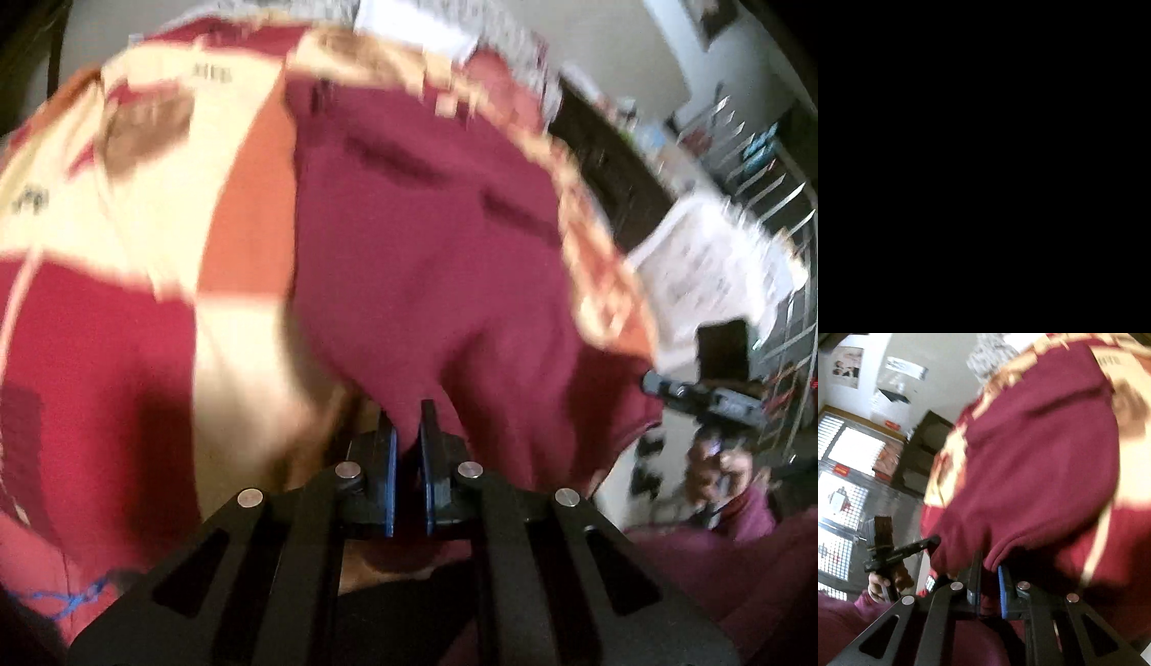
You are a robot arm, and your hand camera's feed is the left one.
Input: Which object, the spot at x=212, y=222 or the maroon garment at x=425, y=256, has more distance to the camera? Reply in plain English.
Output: Probably the maroon garment at x=425, y=256.
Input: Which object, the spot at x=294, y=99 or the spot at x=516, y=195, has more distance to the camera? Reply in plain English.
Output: Probably the spot at x=516, y=195.
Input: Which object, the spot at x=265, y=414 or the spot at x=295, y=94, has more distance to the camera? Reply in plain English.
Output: Probably the spot at x=295, y=94.
